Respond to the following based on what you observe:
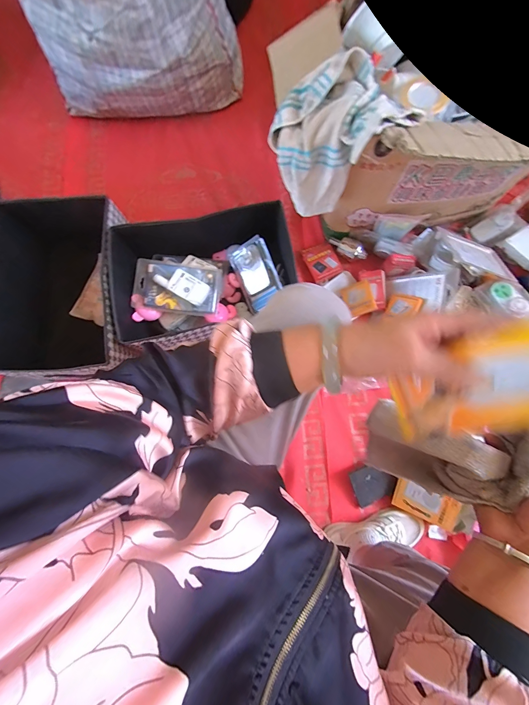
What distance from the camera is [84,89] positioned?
84.4 cm

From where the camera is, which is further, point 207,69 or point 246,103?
point 246,103

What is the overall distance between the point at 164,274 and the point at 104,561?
0.69m

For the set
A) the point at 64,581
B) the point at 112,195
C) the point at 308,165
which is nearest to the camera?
the point at 64,581

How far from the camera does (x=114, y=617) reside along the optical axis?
12.6cm

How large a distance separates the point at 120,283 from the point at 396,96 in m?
0.72

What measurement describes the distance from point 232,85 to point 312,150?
632mm

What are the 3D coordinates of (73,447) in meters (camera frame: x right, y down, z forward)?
(-0.100, 0.049, 0.155)

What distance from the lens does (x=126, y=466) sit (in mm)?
169

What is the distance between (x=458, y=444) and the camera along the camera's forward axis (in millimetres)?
332

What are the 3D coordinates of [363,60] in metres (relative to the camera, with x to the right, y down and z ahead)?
(0.170, -0.498, 0.505)

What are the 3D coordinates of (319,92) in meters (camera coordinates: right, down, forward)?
(0.099, -0.467, 0.530)

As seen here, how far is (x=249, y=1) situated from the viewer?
3.280 ft

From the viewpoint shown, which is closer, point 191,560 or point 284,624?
point 191,560

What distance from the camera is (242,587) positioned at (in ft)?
0.63

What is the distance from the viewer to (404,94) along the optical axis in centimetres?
60.6

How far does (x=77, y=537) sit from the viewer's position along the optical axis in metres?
0.13

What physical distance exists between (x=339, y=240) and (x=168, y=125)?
2.215 ft

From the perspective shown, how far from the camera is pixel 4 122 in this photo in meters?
0.97

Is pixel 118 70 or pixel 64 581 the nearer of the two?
pixel 64 581

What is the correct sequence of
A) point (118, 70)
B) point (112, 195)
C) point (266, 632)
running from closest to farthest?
point (266, 632) → point (118, 70) → point (112, 195)

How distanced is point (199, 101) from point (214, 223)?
480 mm

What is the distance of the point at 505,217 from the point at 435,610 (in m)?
0.95
